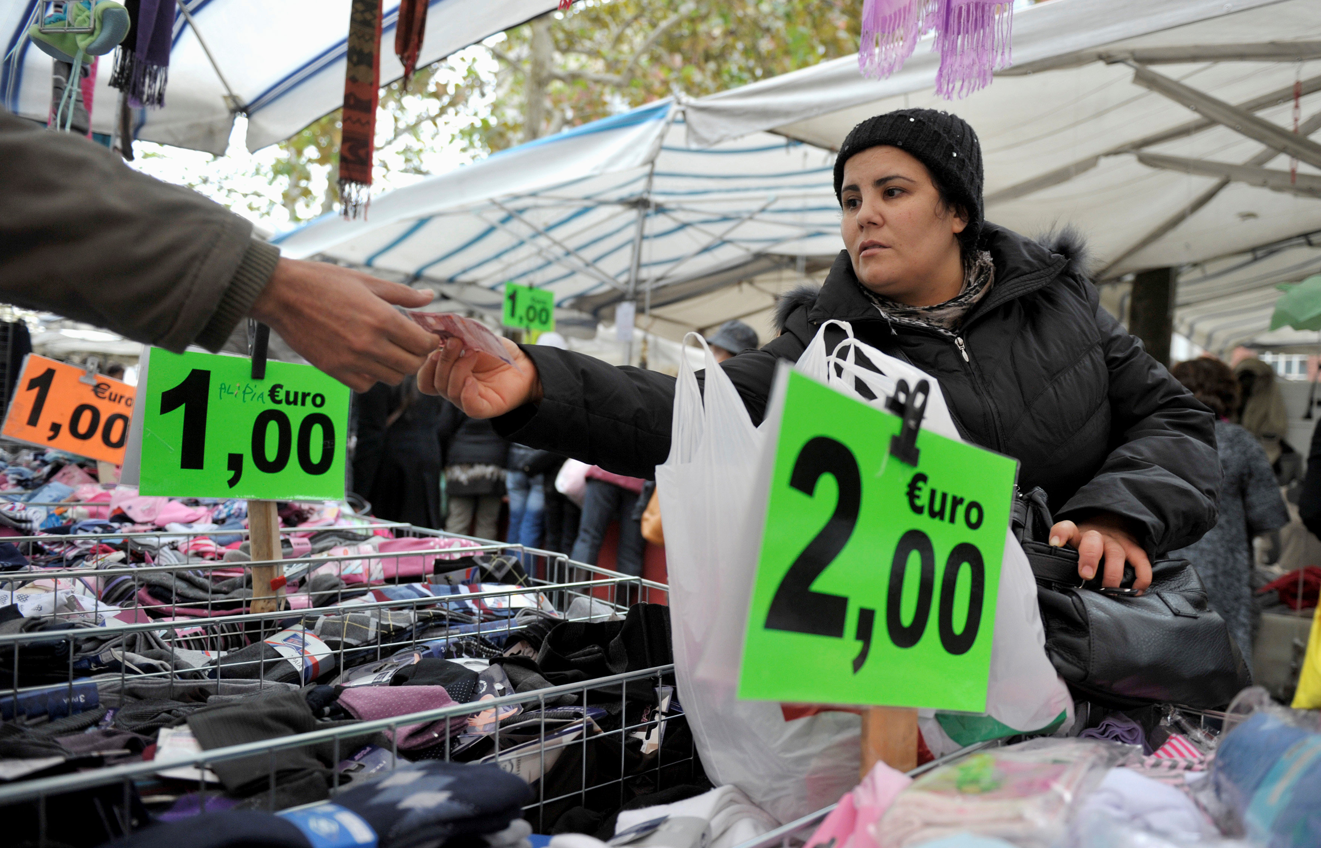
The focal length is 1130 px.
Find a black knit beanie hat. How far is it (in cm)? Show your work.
Location: (930, 151)
Opposite edges: (864, 120), (980, 185)
Apparent span = √((980 − 864)² + (185 − 120)²) = 133 px
Real span ≈ 18.8 cm
Depth = focal length × real span ÷ apparent span = 1130 × 18.8 ÷ 133 = 159.7 cm
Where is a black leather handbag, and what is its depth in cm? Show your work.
Location: (1130, 626)
Opposite edges: (1013, 529), (1230, 698)
Apparent span = √((1230 − 1013)² + (698 − 529)²) = 275 px
Real span ≈ 32.1 cm
Depth = focal length × real span ÷ apparent span = 1130 × 32.1 ÷ 275 = 131.9 cm
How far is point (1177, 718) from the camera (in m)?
1.38
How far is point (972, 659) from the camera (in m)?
1.14
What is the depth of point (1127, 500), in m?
1.37
